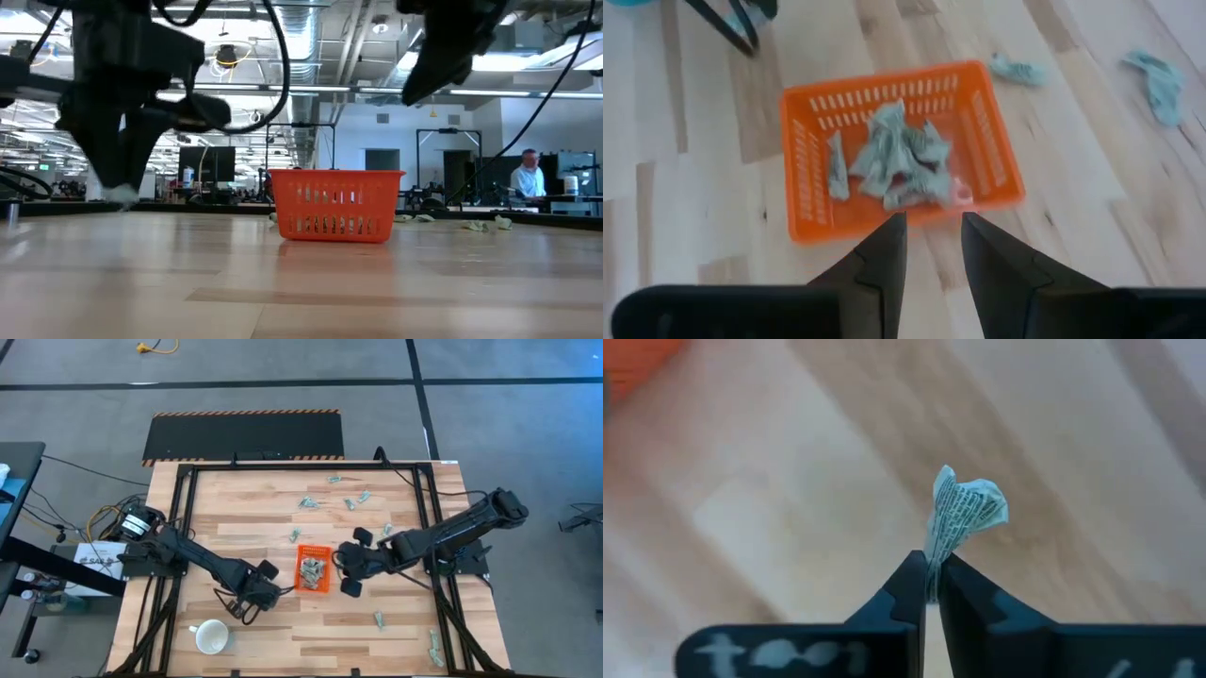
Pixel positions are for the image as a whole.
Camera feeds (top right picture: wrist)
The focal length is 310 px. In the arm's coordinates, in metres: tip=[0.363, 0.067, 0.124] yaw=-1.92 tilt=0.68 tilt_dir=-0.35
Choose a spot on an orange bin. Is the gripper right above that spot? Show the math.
Orange bin: pixel (805, 226)
Spot straight below the gripper: (916, 251)
Error right in the image ≈ -0.076 m
Error up in the image ≈ 0.012 m
Image right, in the arm's axes = (cos(yaw), sin(yaw)) = (cos(-1.92), sin(-1.92)) = (-0.342, -0.940)
Image up, in the arm's axes = (-sin(yaw), cos(yaw)) = (0.940, -0.342)
Move = error right × image right + error up × image up = -0.076 × (-0.342, -0.940) + 0.012 × (0.940, -0.342) = (0.037, 0.067) m
Target = tip + move = (0.363, 0.067) + (0.037, 0.067) = (0.400, 0.134) m
Distance to move = √(0.037² + 0.067²) = 0.077 m
Lined up (within 0.02 m)? 0.077 ≥ 0.02, so no
